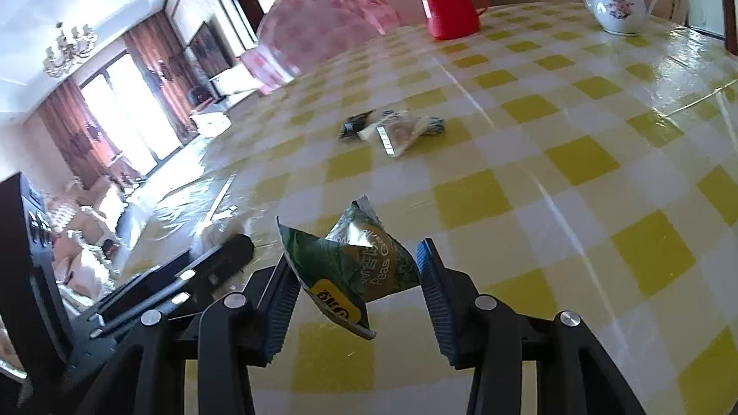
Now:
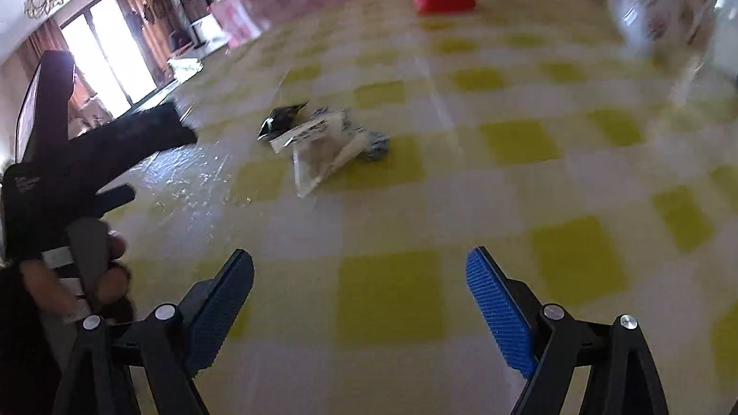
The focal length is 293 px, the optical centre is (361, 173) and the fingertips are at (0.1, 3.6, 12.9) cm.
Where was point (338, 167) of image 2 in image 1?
[413, 140]
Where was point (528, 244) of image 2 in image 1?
[547, 157]
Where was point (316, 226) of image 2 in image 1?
[407, 177]
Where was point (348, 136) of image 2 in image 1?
[414, 121]
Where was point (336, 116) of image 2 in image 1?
[402, 111]
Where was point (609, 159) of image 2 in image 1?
[594, 106]
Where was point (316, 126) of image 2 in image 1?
[390, 118]
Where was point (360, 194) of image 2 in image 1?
[432, 153]
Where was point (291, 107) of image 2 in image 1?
[362, 114]
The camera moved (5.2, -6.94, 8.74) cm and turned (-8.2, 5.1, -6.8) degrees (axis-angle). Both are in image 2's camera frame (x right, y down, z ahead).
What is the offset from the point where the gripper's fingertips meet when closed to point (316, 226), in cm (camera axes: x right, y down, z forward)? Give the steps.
Match in image 1: (407, 177)
Lens distortion: small
Corrected for the turn = (407, 177) rotated by (8.2, -5.1, 6.8) degrees = (383, 139)
Parallax in y = 139 - 226 = -87 px
Pixels from centre = 139 - 173 = -34 px
Depth = (focal length × move down - pixels from centre × move ahead) / parallax = (293 × (-6.94) - (-34) × 8.74) / (-87) = (-2033.42 - (-297.16)) / (-87) = -1736.26 / (-87) = 20.0 cm
Right of the camera = (x - centre x) × depth / focal length = (316 - 361) × 20.0 / 293 = -3.1 cm
Down from the camera = (y - centre y) × depth / focal length = (226 - 173) × 20.0 / 293 = 3.6 cm
Offset = (right, down, depth) - fingertips = (-3.1, 3.6, 20.0) - (0.1, 3.6, 12.9) = (-3.2, 0.0, 7.1) cm
Between the fingers? no
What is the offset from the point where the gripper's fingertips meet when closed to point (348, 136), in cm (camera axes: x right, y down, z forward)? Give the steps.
Match in image 1: (414, 121)
Lens distortion: small
Corrected for the turn = (414, 121) rotated by (8.2, -5.1, 6.8) degrees = (397, 83)
Parallax in y = 83 - 136 = -53 px
Pixels from centre = 83 - 173 = -90 px
Depth = (focal length × move down - pixels from centre × move ahead) / parallax = (293 × (-6.94) - (-90) × 8.74) / (-53) = (-2033.42 - (-786.6)) / (-53) = -1246.82 / (-53) = 23.5 cm
Right of the camera = (x - centre x) × depth / focal length = (348 - 361) × 23.5 / 293 = -1.0 cm
Down from the camera = (y - centre y) × depth / focal length = (136 - 173) × 23.5 / 293 = -3.0 cm
Offset = (right, down, depth) - fingertips = (-1.0, -3.0, 23.5) - (0.1, 3.6, 12.9) = (-1.1, -6.6, 10.6) cm
Between the fingers? no
